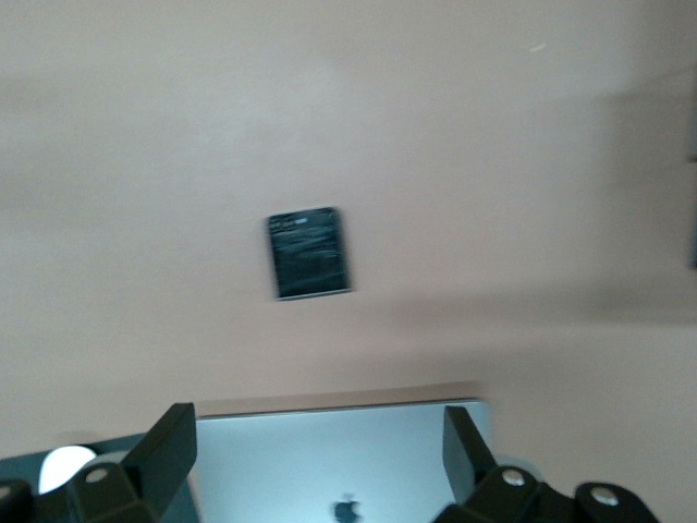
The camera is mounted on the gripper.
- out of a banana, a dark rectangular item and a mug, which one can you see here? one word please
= rectangle
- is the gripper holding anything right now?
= no, its fingers are apart with nothing gripped between them.
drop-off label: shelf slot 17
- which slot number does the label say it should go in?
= slot 17
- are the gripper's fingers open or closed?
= wide open
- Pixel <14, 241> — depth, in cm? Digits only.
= 42.5
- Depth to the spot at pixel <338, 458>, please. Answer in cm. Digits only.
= 43.5
